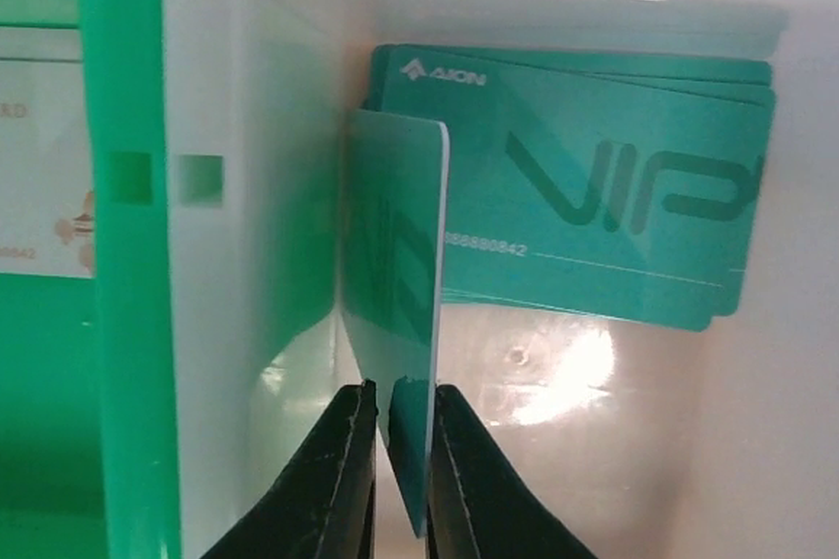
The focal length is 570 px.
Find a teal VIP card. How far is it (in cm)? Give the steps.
Location: (604, 198)
Edges: (546, 306), (579, 75)
Size in pixels = sqrt((579 - 546)^2 + (306 - 75)^2) = 233 px
Real size: about 5.5 cm
Depth = focal length * real size / size in pixels = 570 * 5.5 / 233 = 13.5 cm
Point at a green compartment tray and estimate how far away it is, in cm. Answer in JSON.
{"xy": [55, 426], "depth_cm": 16.8}
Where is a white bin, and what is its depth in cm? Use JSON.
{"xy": [707, 447], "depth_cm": 14.9}
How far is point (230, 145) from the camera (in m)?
0.071
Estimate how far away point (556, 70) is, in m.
0.127
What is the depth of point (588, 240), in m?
0.134
